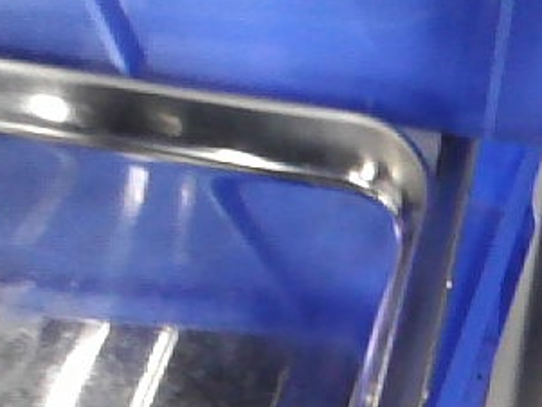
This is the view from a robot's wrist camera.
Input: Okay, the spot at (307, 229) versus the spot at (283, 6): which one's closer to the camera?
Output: The spot at (283, 6)
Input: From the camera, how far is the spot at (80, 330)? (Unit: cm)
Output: ~24.6 centimetres
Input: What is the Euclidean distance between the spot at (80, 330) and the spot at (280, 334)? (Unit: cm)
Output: ~5.3 centimetres
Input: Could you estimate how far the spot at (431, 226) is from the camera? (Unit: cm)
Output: ~24.1 centimetres
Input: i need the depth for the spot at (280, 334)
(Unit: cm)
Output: ~24.4 centimetres
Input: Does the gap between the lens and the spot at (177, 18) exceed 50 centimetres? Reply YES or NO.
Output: NO
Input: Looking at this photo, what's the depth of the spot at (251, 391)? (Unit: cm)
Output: ~23.0 centimetres
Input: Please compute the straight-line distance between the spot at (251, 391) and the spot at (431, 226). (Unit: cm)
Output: ~6.6 centimetres
